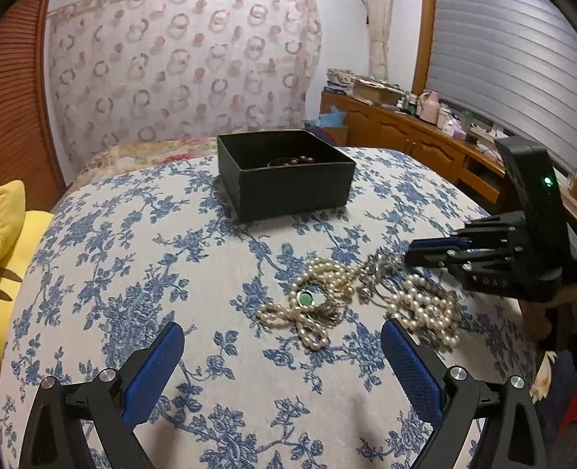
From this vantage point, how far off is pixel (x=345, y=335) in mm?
About 156 millimetres.

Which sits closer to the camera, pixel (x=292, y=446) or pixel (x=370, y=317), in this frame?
Pixel (x=292, y=446).

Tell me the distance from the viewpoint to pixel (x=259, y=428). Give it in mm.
About 102 millimetres.

